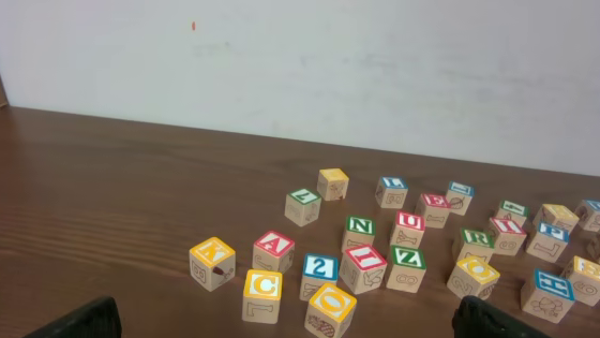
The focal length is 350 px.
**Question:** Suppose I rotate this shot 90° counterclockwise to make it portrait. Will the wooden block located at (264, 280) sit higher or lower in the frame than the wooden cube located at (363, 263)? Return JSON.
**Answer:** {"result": "lower"}

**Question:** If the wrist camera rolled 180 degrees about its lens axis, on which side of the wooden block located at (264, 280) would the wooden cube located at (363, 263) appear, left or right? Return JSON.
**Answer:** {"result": "left"}

